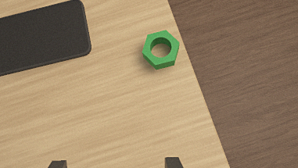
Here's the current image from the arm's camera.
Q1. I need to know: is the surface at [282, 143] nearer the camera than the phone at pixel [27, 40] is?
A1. No

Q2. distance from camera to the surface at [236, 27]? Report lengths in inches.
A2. 52.7

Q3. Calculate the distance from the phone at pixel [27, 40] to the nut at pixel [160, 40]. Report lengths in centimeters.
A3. 16.8

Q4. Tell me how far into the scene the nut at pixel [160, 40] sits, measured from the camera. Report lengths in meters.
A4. 0.372

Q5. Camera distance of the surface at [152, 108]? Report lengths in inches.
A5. 14.3

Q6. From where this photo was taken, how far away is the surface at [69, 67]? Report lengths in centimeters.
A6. 38.4

